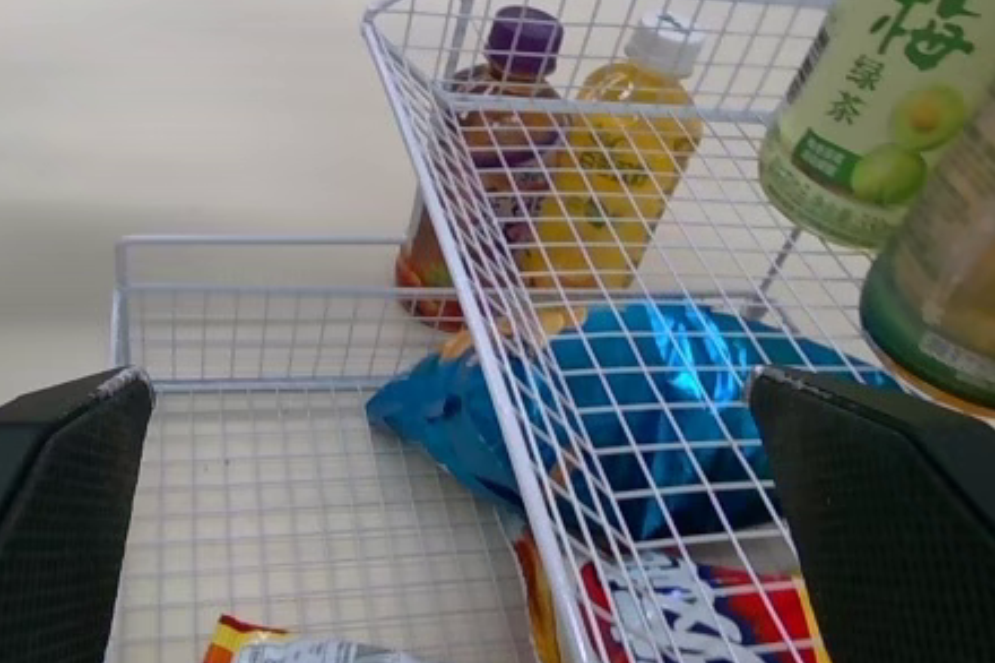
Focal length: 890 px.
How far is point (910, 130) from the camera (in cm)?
23.6
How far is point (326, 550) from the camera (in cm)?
32.4
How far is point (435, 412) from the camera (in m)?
0.26
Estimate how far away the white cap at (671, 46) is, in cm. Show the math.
Real size ≈ 2.9 cm
Edges: (634, 30), (697, 57)
Size in the image = √((697 − 634)² + (57 − 30)²) = 69 px
Depth = focal length × real size ÷ size in the image = 890 × 2.9 ÷ 69 = 37.4 cm
